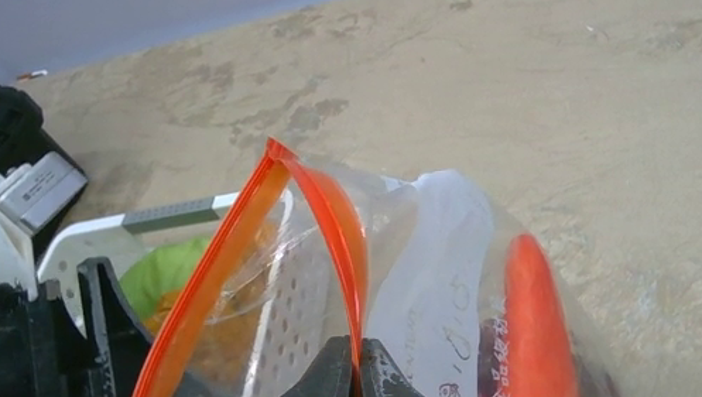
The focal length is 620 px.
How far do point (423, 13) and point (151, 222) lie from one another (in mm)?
341

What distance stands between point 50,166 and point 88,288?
71mm

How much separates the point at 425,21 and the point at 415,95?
0.105 m

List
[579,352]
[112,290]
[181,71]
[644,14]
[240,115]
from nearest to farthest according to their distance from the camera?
[112,290] < [579,352] < [644,14] < [240,115] < [181,71]

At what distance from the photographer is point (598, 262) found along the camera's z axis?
0.375m

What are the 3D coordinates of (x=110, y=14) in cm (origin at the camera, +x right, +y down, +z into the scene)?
(-31.8, -24.3, 81.5)

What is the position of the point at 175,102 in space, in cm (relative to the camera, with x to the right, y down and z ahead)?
(-19.8, -10.9, 69.8)

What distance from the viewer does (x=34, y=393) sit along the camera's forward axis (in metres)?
0.257

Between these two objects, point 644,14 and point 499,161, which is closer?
point 499,161

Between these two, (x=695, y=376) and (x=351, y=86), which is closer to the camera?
(x=695, y=376)

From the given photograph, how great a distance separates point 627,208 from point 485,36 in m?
0.232

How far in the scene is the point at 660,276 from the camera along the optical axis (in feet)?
1.161

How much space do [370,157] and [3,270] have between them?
0.297 metres

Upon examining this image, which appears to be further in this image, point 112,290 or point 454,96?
point 454,96

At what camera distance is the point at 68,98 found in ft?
2.692

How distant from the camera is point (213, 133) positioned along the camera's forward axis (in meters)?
0.628

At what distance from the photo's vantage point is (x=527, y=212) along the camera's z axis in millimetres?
418

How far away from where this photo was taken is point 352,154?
1.727 ft

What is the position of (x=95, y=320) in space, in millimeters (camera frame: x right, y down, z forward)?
(-121, 57, 291)

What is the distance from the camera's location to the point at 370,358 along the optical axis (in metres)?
0.121

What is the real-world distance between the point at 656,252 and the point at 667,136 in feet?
0.306

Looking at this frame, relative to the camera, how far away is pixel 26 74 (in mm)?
941

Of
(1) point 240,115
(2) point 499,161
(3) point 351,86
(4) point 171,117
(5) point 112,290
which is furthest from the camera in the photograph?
(4) point 171,117
